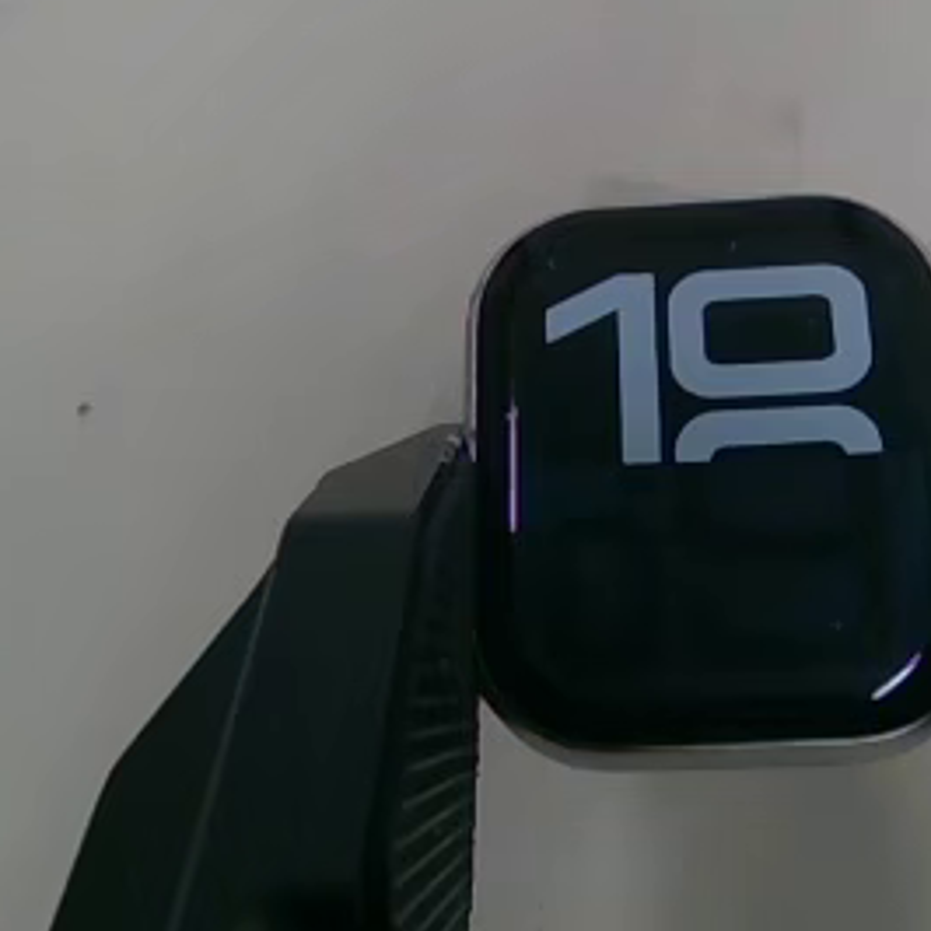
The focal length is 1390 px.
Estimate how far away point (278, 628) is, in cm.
7.1
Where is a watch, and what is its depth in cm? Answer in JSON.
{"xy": [722, 390], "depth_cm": 9.4}
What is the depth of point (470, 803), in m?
0.08
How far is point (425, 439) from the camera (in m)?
0.10
